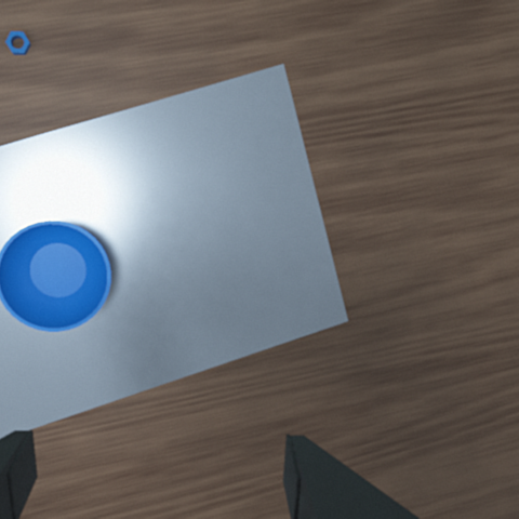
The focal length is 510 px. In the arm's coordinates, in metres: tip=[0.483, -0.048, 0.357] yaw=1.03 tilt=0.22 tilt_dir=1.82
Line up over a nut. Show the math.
Nut: pixel (13, 38)
Going straight down, the gripper lands at: (133, 257)
Offset right in the image ≈ -0.094 m
Offset up in the image ≈ 0.179 m
Image right, in the arm's axes = (cos(yaw), sin(yaw)) = (cos(1.03), sin(1.03)) = (0.515, 0.857)
Image up, in the arm's axes = (-sin(yaw), cos(yaw)) = (-0.857, 0.515)
Move = offset right × image right + offset up × image up = -0.094 × (0.515, 0.857) + 0.179 × (-0.857, 0.515) = (-0.202, 0.012) m
Goal = tip + move = (0.483, -0.048) + (-0.202, 0.012) = (0.281, -0.036) m
Length of the move = √((-0.202)² + 0.012²) = 0.202 m
Lined up before the move (within 0.02 m)? 0.202 ≥ 0.02, so no
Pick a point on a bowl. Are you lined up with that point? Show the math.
Bowl: pixel (52, 276)
Going straight down, the gripper lands at: (133, 257)
Offset right in the image ≈ -0.069 m
Offset up in the image ≈ -0.015 m
Image right, in the arm's axes = (cos(yaw), sin(yaw)) = (cos(1.03), sin(1.03)) = (0.515, 0.857)
Image up, in the arm's axes = (-sin(yaw), cos(yaw)) = (-0.857, 0.515)
Move = offset right × image right + offset up × image up = -0.069 × (0.515, 0.857) + (-0.015) × (-0.857, 0.515) = (-0.023, -0.067) m
Goal = tip + move = (0.483, -0.048) + (-0.023, -0.067) = (0.460, -0.115) m
Length of the move = √((-0.023)² + (-0.067)²) = 0.071 m
Lined up (within 0.02 m)? 0.071 ≥ 0.02, so no
